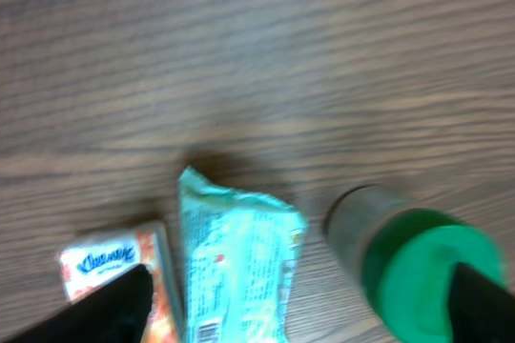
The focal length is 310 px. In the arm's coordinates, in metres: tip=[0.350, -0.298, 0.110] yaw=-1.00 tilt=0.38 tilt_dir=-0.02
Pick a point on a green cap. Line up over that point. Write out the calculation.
Green cap: at (417, 249)
Where the gripper would land: (258, 211)
Gap right in the picture ≈ 0.064 m
Gap up in the picture ≈ -0.007 m
Picture right, in the arm's axes = (cos(yaw), sin(yaw)) = (cos(-1.00), sin(-1.00)) = (0.540, -0.841)
Picture up, in the arm's axes = (-sin(yaw), cos(yaw)) = (0.841, 0.540)
Move = gap right × picture right + gap up × picture up = 0.064 × (0.540, -0.841) + (-0.007) × (0.841, 0.540) = (0.029, -0.058) m
Goal = tip + move = (0.350, -0.298) + (0.029, -0.058) = (0.379, -0.356) m
Length of the move = √(0.029² + (-0.058)²) = 0.065 m
Lined up to begin with (within 0.02 m)? 0.065 ≥ 0.02, so no
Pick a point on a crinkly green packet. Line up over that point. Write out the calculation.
Crinkly green packet: at (243, 228)
Where the gripper would land: (258, 211)
Gap right in the picture ≈ -0.009 m
Gap up in the picture ≈ -0.010 m
Picture right, in the arm's axes = (cos(yaw), sin(yaw)) = (cos(-1.00), sin(-1.00)) = (0.540, -0.841)
Picture up, in the arm's axes = (-sin(yaw), cos(yaw)) = (0.841, 0.540)
Move = gap right × picture right + gap up × picture up = -0.009 × (0.540, -0.841) + (-0.010) × (0.841, 0.540) = (-0.013, 0.002) m
Goal = tip + move = (0.350, -0.298) + (-0.013, 0.002) = (0.337, -0.296) m
Length of the move = √((-0.013)² + 0.002²) = 0.013 m
Lined up to begin with (within 0.02 m)? 0.013 < 0.02, so yes
